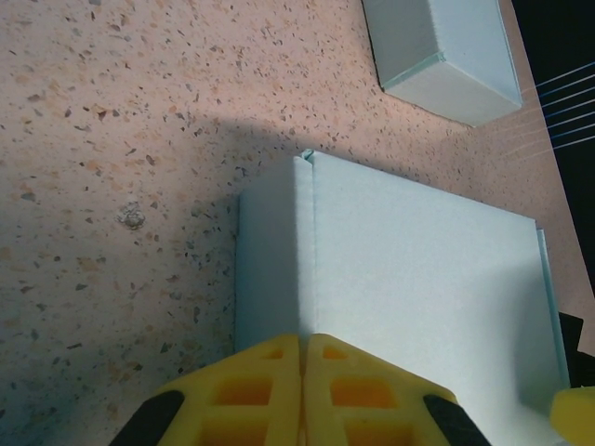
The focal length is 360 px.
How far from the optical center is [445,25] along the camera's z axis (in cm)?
21.2

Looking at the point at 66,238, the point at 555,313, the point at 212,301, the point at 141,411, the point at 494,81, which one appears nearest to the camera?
the point at 141,411

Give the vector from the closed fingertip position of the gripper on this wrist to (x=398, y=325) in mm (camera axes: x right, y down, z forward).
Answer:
(30, -2, 20)

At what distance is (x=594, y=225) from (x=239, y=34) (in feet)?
2.17

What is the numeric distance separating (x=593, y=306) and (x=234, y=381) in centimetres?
64.7

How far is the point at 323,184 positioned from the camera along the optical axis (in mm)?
108

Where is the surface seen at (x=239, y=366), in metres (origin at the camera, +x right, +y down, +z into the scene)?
(-0.012, 0.029, 0.073)

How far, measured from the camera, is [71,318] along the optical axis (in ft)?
0.31

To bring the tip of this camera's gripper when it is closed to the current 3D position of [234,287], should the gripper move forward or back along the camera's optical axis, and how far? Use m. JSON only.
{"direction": "forward", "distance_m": 0.035}

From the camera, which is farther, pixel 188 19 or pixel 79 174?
pixel 188 19

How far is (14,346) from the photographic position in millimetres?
85

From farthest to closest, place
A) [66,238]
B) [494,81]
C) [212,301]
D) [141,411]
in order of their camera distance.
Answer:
[494,81] > [212,301] > [66,238] > [141,411]

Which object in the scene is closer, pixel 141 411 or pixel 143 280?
pixel 141 411

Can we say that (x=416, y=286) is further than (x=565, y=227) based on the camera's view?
No

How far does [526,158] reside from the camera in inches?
17.25

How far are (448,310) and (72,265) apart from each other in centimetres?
12.1

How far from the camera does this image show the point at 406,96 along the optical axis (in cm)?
23.6

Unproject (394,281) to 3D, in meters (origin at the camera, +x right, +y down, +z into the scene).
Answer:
(0.031, 0.019, 0.116)

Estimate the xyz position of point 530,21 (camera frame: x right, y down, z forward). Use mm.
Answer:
(395, -341, 608)

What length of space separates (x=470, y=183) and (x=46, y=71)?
0.956 feet

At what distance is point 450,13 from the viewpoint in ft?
0.73

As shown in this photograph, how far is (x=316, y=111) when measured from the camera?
179 millimetres

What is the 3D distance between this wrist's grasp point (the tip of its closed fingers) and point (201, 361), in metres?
0.04

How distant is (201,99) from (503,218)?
14.5 centimetres

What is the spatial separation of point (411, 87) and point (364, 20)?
5.4cm

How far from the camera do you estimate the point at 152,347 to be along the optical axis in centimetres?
10.5

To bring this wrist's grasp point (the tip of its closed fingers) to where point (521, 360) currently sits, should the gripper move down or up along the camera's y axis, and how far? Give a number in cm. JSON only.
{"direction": "down", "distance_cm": 2.4}
